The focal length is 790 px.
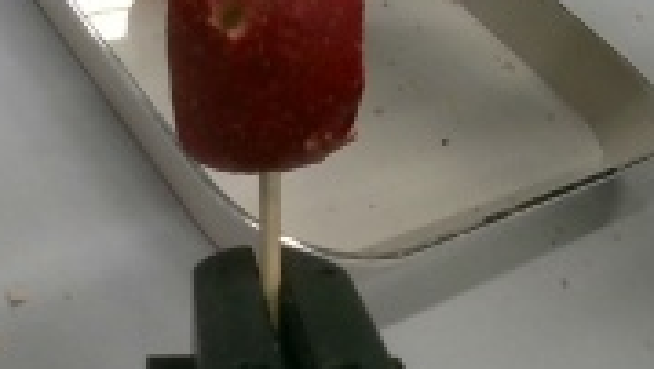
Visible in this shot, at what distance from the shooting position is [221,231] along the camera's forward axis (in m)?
0.15

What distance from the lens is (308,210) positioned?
0.17 m

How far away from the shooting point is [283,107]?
0.08 m

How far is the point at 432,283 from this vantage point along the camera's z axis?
0.580 ft

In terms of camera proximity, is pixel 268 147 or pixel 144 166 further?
pixel 144 166

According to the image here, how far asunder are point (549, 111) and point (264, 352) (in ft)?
0.60

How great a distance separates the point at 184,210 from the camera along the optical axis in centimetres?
16.2

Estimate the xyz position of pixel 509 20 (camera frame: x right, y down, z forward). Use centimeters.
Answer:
(5.4, -4.9, 26.2)

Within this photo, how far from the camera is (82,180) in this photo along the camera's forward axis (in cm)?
15.6

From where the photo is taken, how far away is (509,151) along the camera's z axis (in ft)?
0.72

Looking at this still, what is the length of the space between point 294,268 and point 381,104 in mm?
120

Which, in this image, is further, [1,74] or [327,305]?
[1,74]

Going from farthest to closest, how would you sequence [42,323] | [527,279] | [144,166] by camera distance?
1. [527,279]
2. [144,166]
3. [42,323]

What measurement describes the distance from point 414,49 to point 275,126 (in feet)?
0.53

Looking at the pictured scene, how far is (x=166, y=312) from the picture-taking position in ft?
0.47

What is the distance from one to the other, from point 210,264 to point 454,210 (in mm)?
104

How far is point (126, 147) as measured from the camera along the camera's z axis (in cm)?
16.8

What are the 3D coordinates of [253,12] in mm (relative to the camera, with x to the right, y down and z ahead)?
(-7, -17, 79)

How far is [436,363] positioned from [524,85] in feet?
0.37

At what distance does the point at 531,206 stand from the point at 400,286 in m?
0.03

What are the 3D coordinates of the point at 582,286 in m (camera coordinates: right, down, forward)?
(0.059, 0.025, 0.197)

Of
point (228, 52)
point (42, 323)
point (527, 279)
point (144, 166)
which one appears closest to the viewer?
point (228, 52)

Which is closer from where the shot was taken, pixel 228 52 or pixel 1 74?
pixel 228 52
